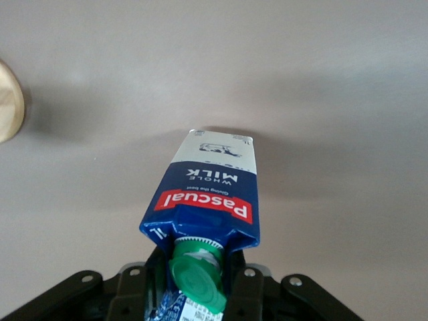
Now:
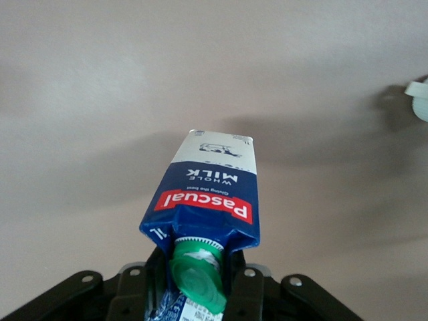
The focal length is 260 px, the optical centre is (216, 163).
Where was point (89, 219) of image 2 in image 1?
hidden
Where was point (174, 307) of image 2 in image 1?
moved
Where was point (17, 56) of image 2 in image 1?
[145, 78]
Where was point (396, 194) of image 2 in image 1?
out of view
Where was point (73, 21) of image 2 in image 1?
[218, 46]
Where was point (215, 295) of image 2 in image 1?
moved
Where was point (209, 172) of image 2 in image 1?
moved
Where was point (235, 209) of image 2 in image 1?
moved
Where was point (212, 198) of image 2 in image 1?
moved
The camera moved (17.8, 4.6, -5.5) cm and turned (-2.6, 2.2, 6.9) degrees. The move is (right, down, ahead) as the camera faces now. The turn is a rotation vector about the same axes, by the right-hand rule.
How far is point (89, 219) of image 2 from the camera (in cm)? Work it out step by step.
Same point in image 1: hidden, so can't triangulate
Depth: about 47.3 cm
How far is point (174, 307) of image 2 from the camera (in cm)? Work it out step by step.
Same point in image 1: it moved, so can't triangulate
Depth: about 14.3 cm
